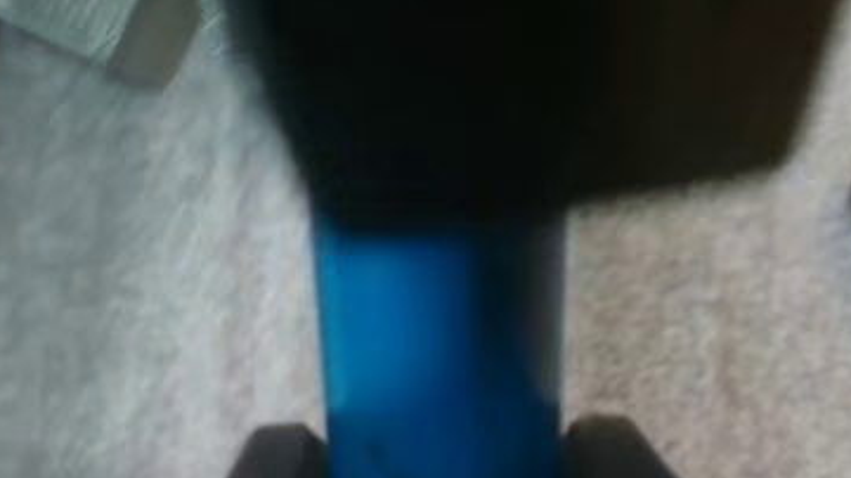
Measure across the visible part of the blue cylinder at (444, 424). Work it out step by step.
Real size ≈ 1.4 cm
Endpoints: (327, 424), (559, 424)
Size in the image = 559 - 327 = 232 px
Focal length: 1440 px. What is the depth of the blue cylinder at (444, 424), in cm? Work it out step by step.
Depth = focal length * real size / size in the image = 1440 * 1.4 / 232 = 8.7 cm
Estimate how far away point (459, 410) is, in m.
0.09
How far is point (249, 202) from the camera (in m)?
0.32
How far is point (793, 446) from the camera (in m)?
0.27
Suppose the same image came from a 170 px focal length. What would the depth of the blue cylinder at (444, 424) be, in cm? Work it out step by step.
Depth = focal length * real size / size in the image = 170 * 1.4 / 232 = 1.0 cm
